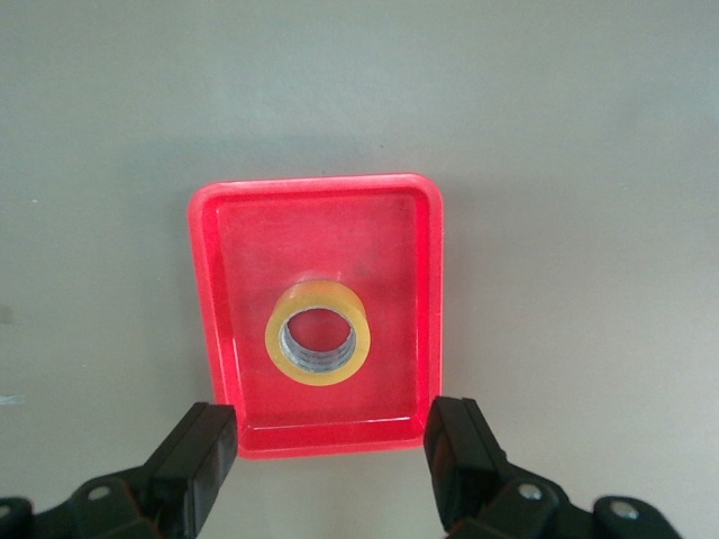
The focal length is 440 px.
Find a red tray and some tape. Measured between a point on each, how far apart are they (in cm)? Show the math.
Red tray: at (363, 233), depth ≈ 48.8 cm
Tape: at (312, 367), depth ≈ 49.2 cm
Gap in the image plane ≈ 16.2 cm
Depth gap = 49.2 − 48.8 = 0.4 cm
Total distance = √(gap in the image plane² + depth gap²) = √(16.2² + 0.4²) = 16.2 cm
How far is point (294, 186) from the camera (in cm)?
44.9
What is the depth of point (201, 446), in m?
0.150
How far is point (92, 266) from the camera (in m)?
0.483
